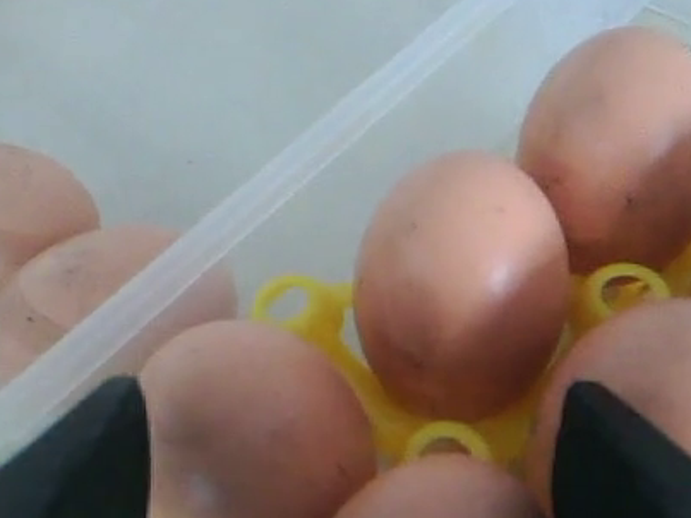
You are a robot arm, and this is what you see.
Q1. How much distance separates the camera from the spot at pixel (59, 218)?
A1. 8.8 inches

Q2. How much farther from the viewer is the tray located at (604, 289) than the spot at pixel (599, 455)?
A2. 2.4 inches

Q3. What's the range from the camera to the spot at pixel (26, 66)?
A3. 12.5 inches

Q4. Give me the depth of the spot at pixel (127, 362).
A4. 6.8 inches

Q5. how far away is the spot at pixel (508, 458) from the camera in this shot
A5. 5.9 inches

